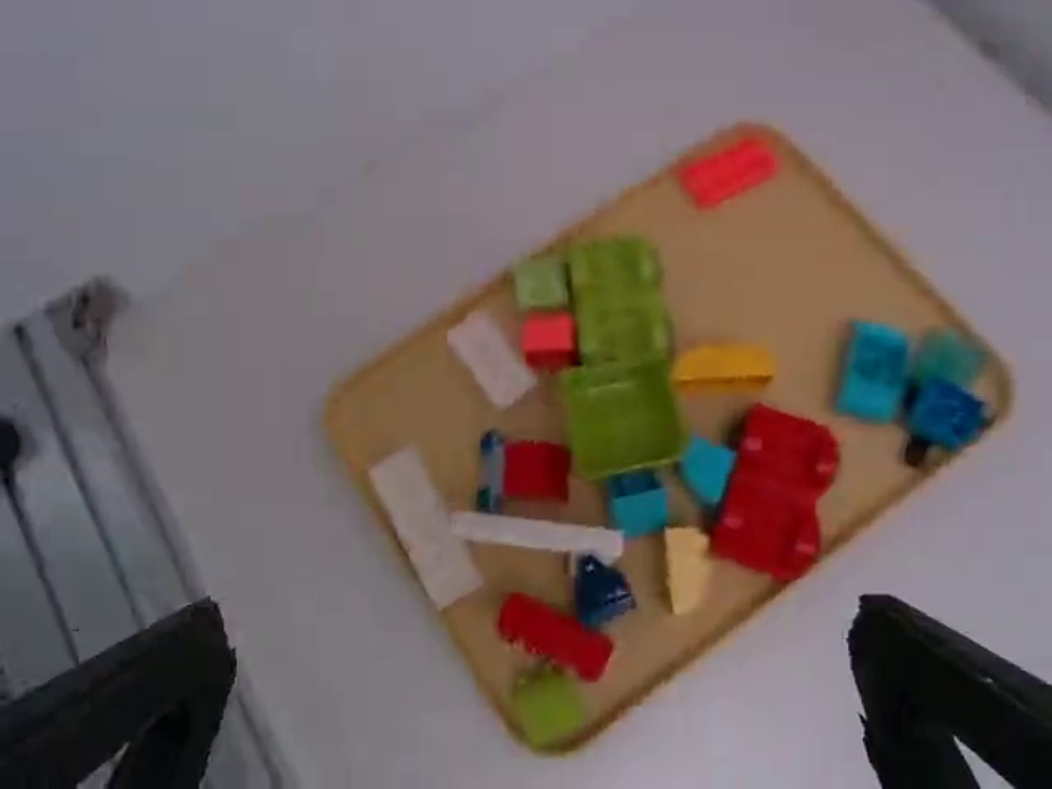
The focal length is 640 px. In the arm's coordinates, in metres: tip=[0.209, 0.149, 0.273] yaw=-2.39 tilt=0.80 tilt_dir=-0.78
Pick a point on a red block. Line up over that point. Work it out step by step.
Red block: pixel (558, 635)
Going straight down, the gripper lands at: (566, 632)
Gap right in the picture ≈ -0.005 m
Gap up in the picture ≈ -0.001 m
Picture right, in the arm's axes = (cos(yaw), sin(yaw)) = (cos(-2.39), sin(-2.39)) = (-0.731, -0.683)
Picture up, in the arm's axes = (-sin(yaw), cos(yaw)) = (0.683, -0.731)
Move = gap right × picture right + gap up × picture up = -0.005 × (-0.731, -0.683) + (-0.001) × (0.683, -0.731) = (0.003, 0.004) m
Target = tip + move = (0.209, 0.149) + (0.003, 0.004) = (0.212, 0.153) m
Distance to move = √(0.003² + 0.004²) = 0.005 m
Lined up to begin with (within 0.02 m)? 0.005 < 0.02, so yes
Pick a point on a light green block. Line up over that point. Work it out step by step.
Light green block: pixel (546, 705)
Going straight down, the gripper lands at: (566, 632)
Gap right in the picture ≈ -0.012 m
Gap up in the picture ≈ -0.038 m
Picture right, in the arm's axes = (cos(yaw), sin(yaw)) = (cos(-2.39), sin(-2.39)) = (-0.731, -0.683)
Picture up, in the arm's axes = (-sin(yaw), cos(yaw)) = (0.683, -0.731)
Move = gap right × picture right + gap up × picture up = -0.012 × (-0.731, -0.683) + (-0.038) × (0.683, -0.731) = (-0.017, 0.036) m
Target = tip + move = (0.209, 0.149) + (-0.017, 0.036) = (0.192, 0.185) m
Distance to move = √((-0.017)² + 0.036²) = 0.040 m
Lined up to begin with (within 0.02 m)? 0.040 ≥ 0.02, so no
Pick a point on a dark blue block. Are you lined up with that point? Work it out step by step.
Dark blue block: pixel (604, 594)
Going straight down, the gripper lands at: (566, 632)
Gap right in the picture ≈ 0.021 m
Gap up in the picture ≈ 0.021 m
Picture right, in the arm's axes = (cos(yaw), sin(yaw)) = (cos(-2.39), sin(-2.39)) = (-0.731, -0.683)
Picture up, in the arm's axes = (-sin(yaw), cos(yaw)) = (0.683, -0.731)
Move = gap right × picture right + gap up × picture up = 0.021 × (-0.731, -0.683) + 0.021 × (0.683, -0.731) = (-0.001, -0.030) m
Target = tip + move = (0.209, 0.149) + (-0.001, -0.030) = (0.208, 0.119) m
Distance to move = √((-0.001)² + (-0.030)²) = 0.030 m
Lined up (within 0.02 m)? 0.030 ≥ 0.02, so no
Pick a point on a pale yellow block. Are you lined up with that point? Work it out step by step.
Pale yellow block: pixel (689, 569)
Going straight down, the gripper lands at: (566, 632)
Gap right in the picture ≈ 0.070 m
Gap up in the picture ≈ 0.033 m
Picture right, in the arm's axes = (cos(yaw), sin(yaw)) = (cos(-2.39), sin(-2.39)) = (-0.731, -0.683)
Picture up, in the arm's axes = (-sin(yaw), cos(yaw)) = (0.683, -0.731)
Move = gap right × picture right + gap up × picture up = 0.070 × (-0.731, -0.683) + 0.033 × (0.683, -0.731) = (-0.029, -0.072) m
Target = tip + move = (0.209, 0.149) + (-0.029, -0.072) = (0.180, 0.077) m
Distance to move = √((-0.029)² + (-0.072)²) = 0.078 m
Lined up (within 0.02 m)? 0.078 ≥ 0.02, so no
